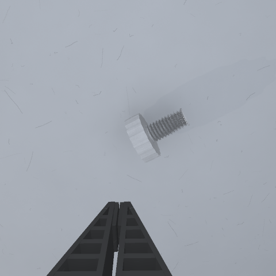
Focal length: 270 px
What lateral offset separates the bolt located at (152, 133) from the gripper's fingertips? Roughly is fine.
right: 0.02 m
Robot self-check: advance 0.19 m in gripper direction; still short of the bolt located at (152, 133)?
no
